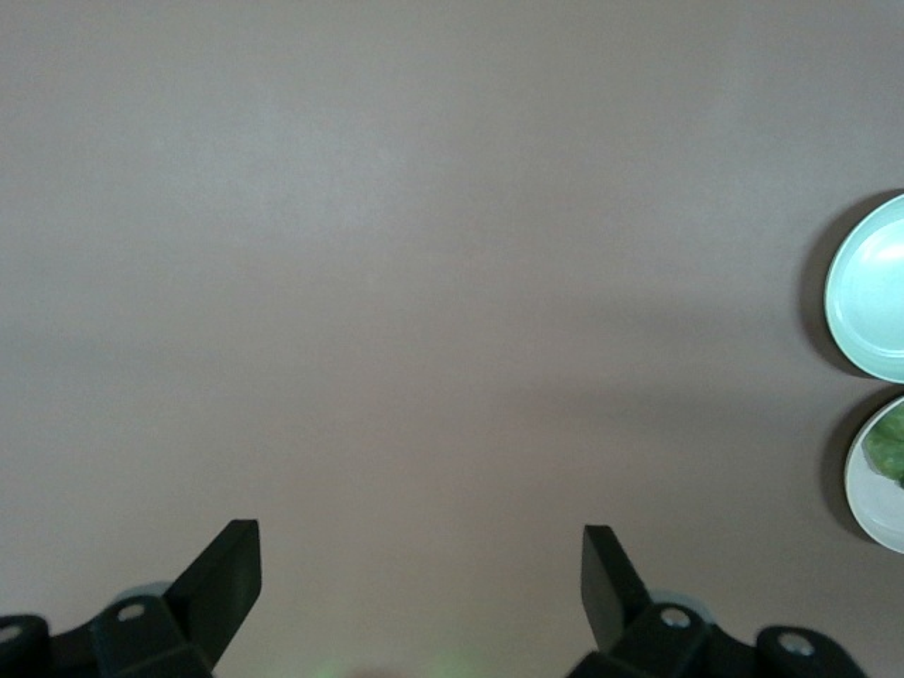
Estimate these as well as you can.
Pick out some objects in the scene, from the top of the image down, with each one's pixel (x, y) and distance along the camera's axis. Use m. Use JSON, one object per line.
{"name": "light turquoise plate", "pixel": [865, 286], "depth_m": 0.559}
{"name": "white bowl", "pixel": [876, 500], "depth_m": 0.604}

